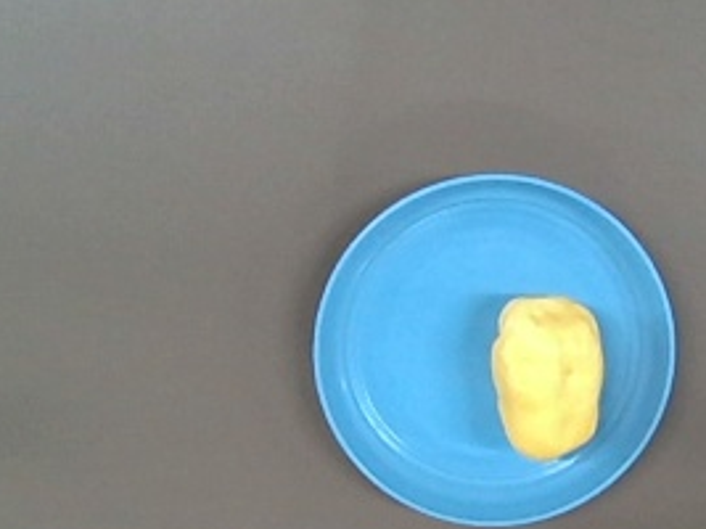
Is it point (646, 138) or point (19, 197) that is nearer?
point (646, 138)

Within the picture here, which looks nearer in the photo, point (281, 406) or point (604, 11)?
point (604, 11)

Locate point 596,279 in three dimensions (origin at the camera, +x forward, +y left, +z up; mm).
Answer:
(556, -134, -8)

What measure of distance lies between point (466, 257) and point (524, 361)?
0.240 ft

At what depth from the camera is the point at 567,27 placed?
1.799 ft

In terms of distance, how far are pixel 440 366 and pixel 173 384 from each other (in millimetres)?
154

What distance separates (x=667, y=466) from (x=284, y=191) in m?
0.269

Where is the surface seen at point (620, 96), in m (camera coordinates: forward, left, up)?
(0.550, -0.144, 0.090)

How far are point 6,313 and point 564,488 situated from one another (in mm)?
333

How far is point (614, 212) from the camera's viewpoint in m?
0.558

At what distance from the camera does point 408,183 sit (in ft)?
1.863

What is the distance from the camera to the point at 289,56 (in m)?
0.565

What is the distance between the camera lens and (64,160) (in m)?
0.586

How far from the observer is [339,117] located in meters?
0.567

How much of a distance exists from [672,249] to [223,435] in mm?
277

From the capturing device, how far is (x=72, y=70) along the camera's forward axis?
0.579 metres

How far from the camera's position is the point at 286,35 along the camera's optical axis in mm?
564

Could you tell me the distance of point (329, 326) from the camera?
0.567m

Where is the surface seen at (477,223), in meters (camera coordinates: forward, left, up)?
(0.560, -0.068, 0.022)

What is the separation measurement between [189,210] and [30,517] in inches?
8.27
